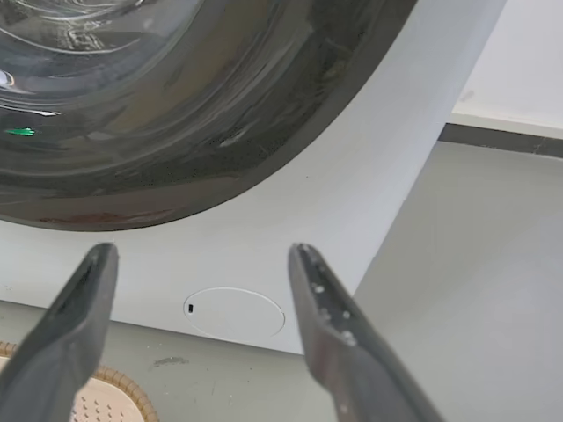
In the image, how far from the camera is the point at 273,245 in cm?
40.5

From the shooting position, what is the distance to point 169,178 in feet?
1.041

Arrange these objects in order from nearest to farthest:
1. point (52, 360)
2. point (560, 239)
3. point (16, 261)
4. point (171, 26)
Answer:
point (52, 360)
point (171, 26)
point (16, 261)
point (560, 239)

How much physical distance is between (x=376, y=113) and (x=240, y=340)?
323mm

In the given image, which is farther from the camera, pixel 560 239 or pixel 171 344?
pixel 560 239

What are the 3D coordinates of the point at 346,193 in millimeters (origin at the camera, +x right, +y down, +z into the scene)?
(49, -13, 360)

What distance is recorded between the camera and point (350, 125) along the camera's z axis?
1.037 feet

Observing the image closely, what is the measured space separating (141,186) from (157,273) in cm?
14.4

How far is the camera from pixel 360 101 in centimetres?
30.5

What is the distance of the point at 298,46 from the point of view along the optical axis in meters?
0.251

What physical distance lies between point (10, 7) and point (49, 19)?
3.3cm

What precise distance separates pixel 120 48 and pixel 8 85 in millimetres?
100

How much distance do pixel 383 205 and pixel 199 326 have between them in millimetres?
264

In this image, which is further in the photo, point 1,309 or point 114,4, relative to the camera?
point 1,309

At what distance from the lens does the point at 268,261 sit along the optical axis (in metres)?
0.422

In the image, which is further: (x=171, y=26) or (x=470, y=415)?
(x=470, y=415)

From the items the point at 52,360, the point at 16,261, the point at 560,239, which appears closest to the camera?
the point at 52,360

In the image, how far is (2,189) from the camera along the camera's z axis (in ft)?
1.094

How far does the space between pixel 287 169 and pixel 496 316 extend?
0.480m

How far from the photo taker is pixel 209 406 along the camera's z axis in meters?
0.489

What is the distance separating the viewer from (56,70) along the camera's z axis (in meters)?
0.322

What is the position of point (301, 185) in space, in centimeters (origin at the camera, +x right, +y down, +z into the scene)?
(1.4, -2.0, 35.5)

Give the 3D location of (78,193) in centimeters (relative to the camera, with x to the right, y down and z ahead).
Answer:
(-16.4, -1.5, 33.5)
